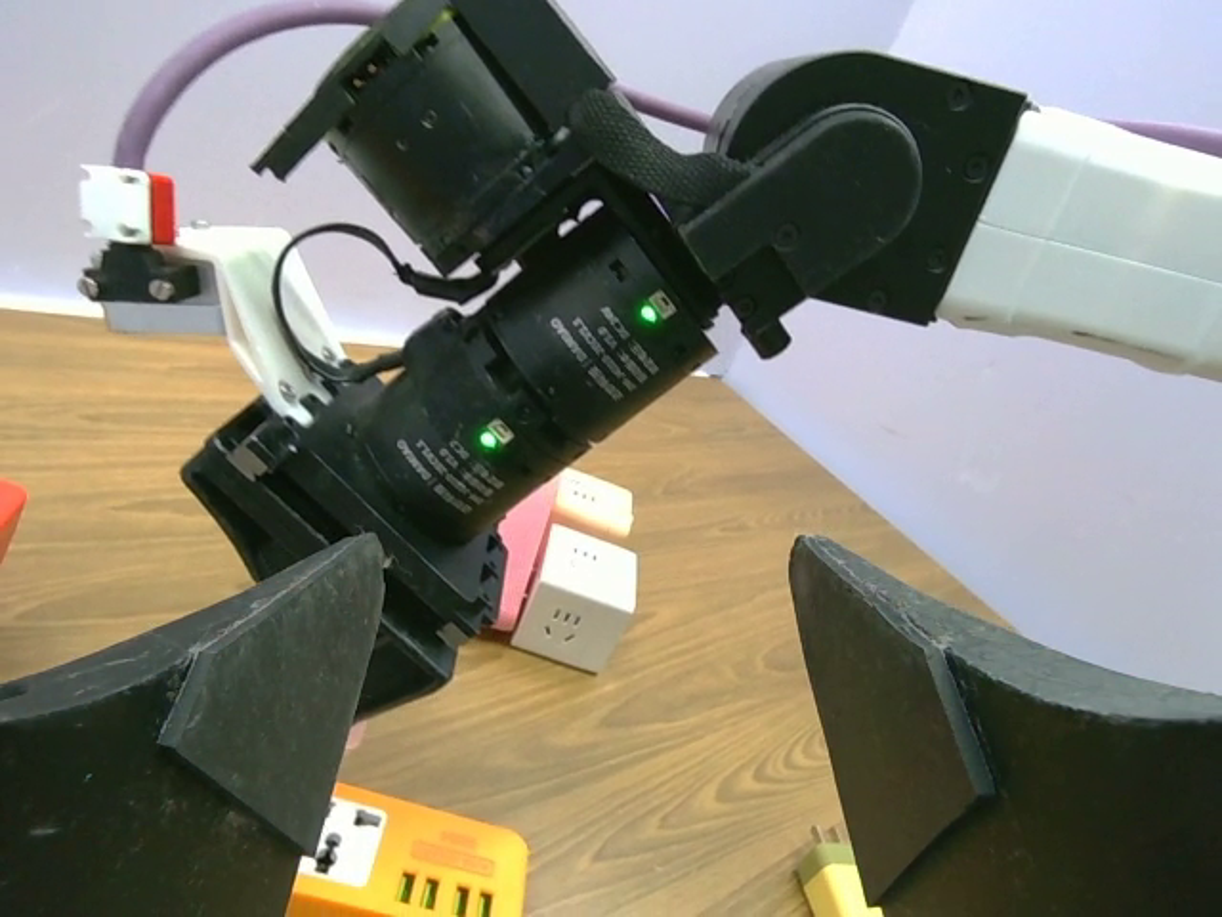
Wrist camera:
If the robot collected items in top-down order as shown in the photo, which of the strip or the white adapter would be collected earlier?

the white adapter

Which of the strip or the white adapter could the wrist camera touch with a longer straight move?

the white adapter

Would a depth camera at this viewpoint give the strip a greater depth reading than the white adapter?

no

